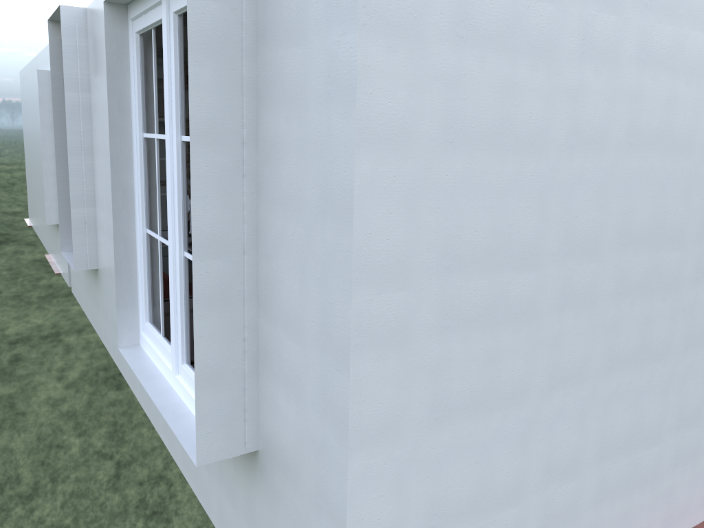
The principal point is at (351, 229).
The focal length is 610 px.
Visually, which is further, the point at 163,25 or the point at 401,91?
the point at 163,25

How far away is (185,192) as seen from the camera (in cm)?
289

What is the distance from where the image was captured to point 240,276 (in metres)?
2.37

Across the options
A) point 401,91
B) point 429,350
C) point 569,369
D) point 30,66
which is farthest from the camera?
point 30,66

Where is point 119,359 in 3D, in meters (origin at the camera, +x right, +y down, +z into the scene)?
(-1.92, 1.08, 5.04)

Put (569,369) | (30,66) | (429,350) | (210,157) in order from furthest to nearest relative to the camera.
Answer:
(30,66) > (569,369) > (210,157) > (429,350)

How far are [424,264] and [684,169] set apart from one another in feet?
4.74

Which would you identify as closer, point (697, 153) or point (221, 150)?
point (221, 150)

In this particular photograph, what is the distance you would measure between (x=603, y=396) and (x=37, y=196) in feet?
27.9

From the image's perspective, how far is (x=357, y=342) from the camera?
1849 millimetres

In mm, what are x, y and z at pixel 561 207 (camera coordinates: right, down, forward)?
(774, -84, 2252)

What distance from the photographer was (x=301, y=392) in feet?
7.05

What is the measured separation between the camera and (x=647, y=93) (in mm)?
2422

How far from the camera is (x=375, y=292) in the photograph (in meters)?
1.86

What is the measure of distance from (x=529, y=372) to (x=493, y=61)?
1151 mm

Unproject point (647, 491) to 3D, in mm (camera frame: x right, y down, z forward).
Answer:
(1397, 1236, 2881)

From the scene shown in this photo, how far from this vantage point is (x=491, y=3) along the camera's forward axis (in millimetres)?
1928

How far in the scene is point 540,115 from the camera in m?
2.12

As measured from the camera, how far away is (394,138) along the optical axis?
1809 mm

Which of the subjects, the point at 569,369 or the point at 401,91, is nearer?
the point at 401,91

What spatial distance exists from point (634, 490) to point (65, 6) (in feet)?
17.8

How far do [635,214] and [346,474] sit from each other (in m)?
1.56

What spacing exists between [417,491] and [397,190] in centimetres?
104
